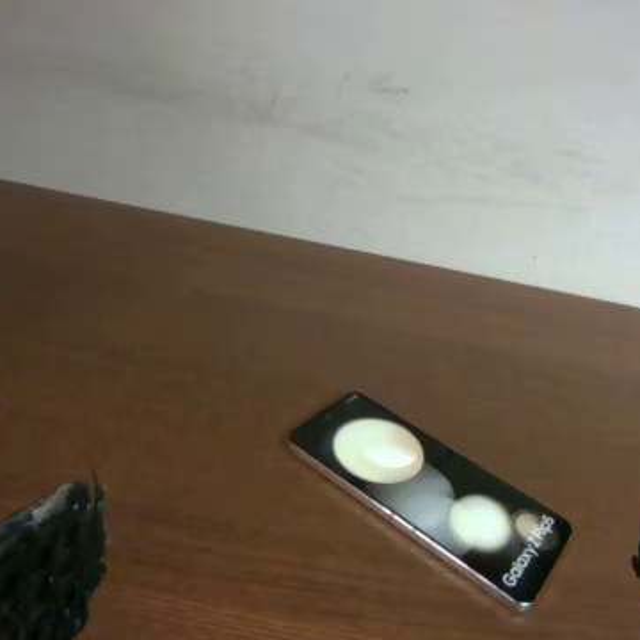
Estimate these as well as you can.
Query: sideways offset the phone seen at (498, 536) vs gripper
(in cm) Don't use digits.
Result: Six centimetres right.
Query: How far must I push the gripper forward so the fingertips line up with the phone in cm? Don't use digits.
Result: Sixteen centimetres.
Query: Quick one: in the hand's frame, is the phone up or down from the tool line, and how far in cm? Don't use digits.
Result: Seventeen centimetres down.
